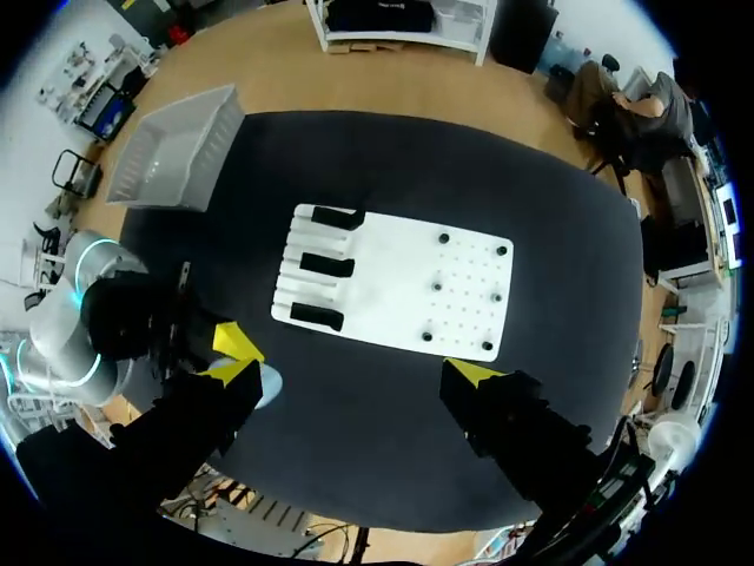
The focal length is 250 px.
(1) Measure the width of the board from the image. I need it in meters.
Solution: 0.159
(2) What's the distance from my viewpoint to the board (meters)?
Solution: 0.298
